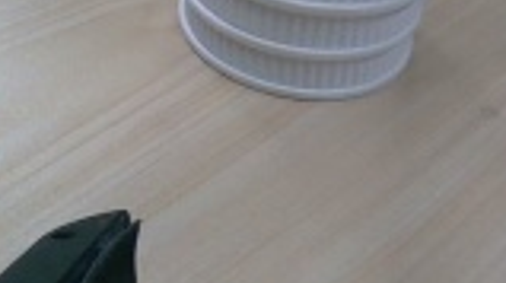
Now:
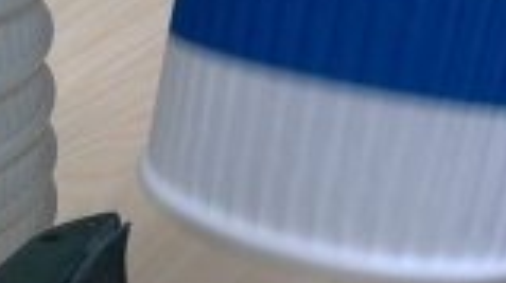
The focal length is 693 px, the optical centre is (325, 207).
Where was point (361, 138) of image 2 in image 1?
out of view
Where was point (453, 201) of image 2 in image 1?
out of view
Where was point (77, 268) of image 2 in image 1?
on the gripper
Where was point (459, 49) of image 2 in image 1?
out of view
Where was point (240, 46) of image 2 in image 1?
out of view
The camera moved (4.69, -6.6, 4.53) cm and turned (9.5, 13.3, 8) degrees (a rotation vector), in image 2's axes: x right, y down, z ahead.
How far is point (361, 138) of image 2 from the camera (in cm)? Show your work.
Same point in image 1: out of view, so can't triangulate
Depth by eye ≈ 7.3 cm
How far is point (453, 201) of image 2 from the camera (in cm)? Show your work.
Same point in image 1: out of view, so can't triangulate
Depth by eye ≈ 7.5 cm
